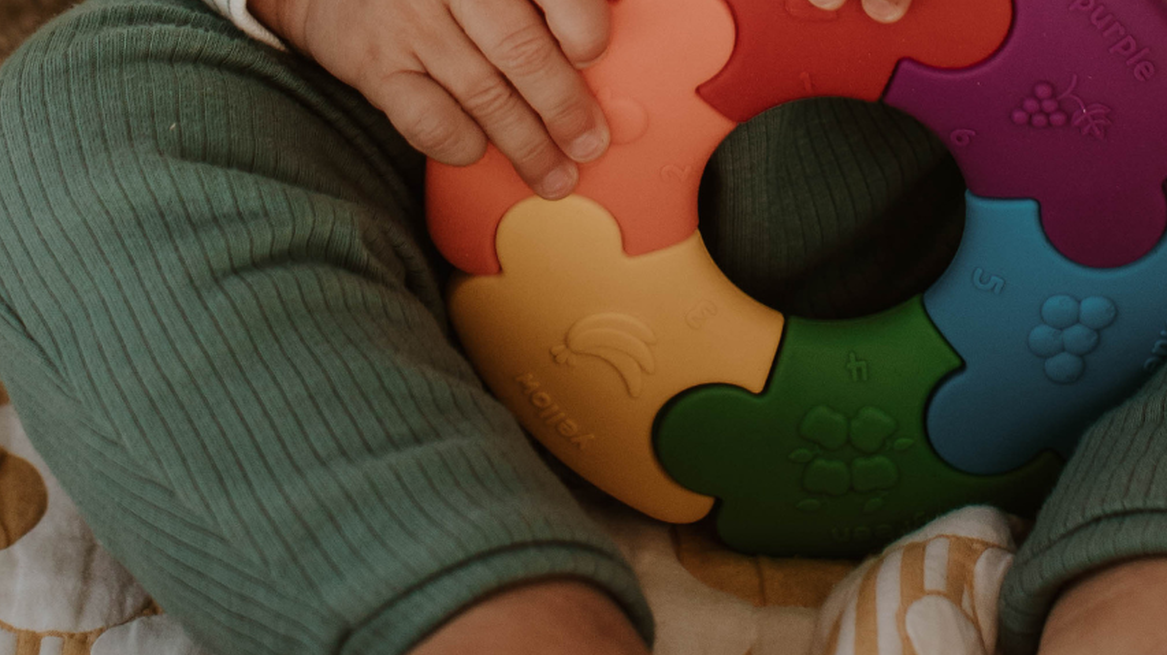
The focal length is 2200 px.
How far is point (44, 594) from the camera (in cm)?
33.8
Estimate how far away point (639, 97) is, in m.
0.350
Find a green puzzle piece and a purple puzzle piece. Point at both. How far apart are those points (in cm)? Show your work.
Green puzzle piece: pixel (832, 443), depth ≈ 36.4 cm
Purple puzzle piece: pixel (1074, 89), depth ≈ 34.3 cm
Difference across the image ≈ 6.8 cm
Depth difference = 36.4 − 34.3 = 2.1 cm
Distance = √(difference across the image² + depth difference²) = √(6.8² + 2.1²) = 7.1 cm
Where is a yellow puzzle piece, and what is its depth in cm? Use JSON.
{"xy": [608, 341], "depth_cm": 36.0}
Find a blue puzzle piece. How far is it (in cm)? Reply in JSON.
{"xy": [1066, 320], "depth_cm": 35.7}
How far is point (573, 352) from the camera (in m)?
0.361
